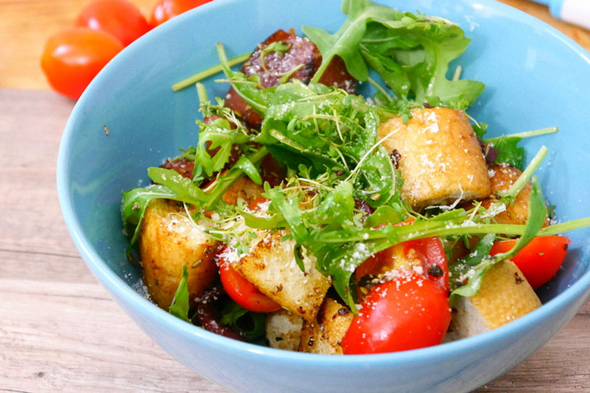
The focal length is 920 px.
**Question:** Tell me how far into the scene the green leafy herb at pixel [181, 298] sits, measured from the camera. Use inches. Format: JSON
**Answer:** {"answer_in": 9.8}

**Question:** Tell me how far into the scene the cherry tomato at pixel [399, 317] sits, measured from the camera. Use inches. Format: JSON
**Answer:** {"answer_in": 8.9}

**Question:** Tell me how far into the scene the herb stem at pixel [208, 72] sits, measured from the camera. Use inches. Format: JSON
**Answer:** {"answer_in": 12.2}

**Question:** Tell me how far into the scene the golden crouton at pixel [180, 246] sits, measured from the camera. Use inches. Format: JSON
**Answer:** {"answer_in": 10.1}

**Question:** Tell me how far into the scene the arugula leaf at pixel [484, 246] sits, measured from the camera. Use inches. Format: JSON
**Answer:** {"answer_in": 9.6}

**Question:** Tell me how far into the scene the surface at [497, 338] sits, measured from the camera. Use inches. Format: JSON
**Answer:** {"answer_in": 8.2}

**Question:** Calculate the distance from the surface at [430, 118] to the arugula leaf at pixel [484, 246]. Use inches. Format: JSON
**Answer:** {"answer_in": 1.8}

